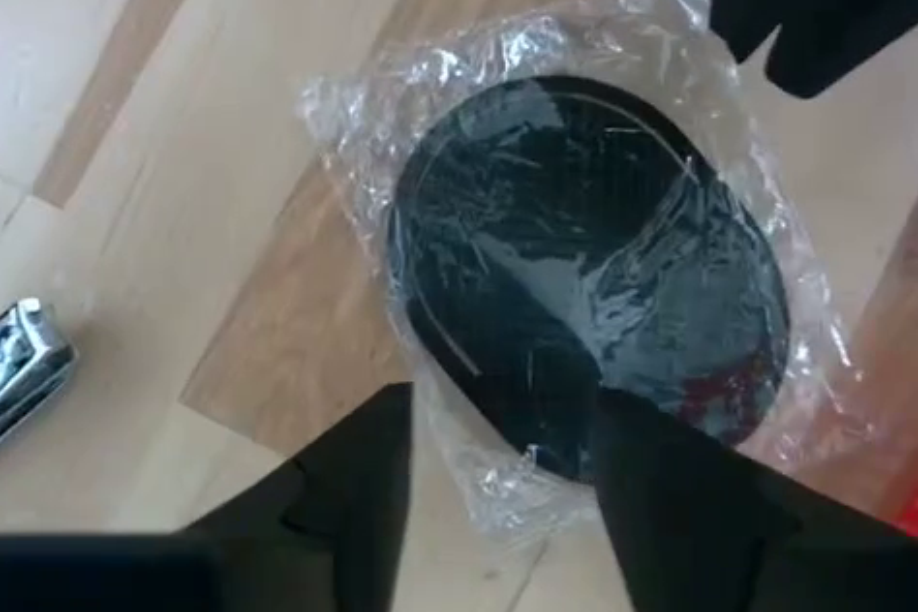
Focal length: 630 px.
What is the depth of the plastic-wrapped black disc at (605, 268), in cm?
14.6
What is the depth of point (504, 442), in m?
0.144
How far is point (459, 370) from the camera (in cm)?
14.1
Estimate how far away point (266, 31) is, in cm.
14.5
